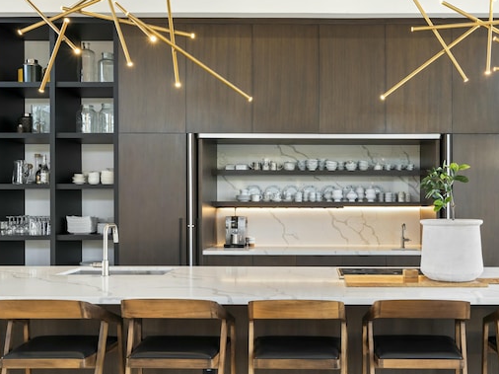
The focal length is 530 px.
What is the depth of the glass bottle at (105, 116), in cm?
468.0
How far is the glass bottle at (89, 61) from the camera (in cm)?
480.5
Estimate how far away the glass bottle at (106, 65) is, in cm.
474.2
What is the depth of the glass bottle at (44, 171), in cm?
468.8
